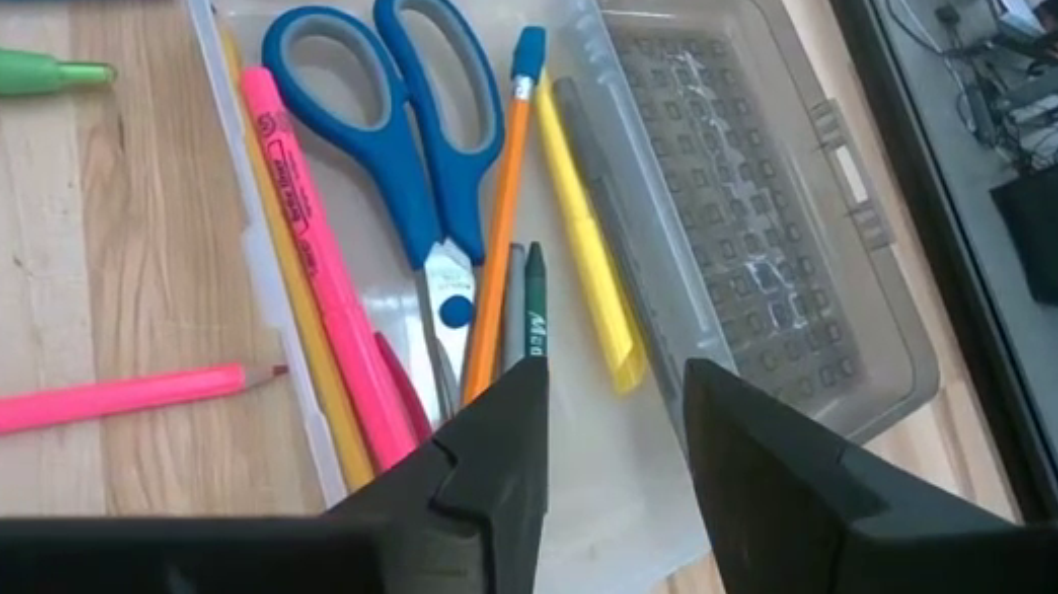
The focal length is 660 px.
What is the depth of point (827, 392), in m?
0.294
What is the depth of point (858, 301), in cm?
31.4
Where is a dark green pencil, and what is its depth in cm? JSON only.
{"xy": [538, 299], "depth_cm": 22.3}
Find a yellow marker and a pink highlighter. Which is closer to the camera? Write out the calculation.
Yellow marker: pixel (609, 309), depth: about 23.0 cm
Pink highlighter: pixel (375, 398), depth: about 18.2 cm
Comparison: 18.2 < 23.0
Closer: pink highlighter
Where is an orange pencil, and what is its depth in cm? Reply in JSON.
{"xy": [527, 55], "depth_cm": 24.1}
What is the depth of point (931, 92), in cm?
242.4
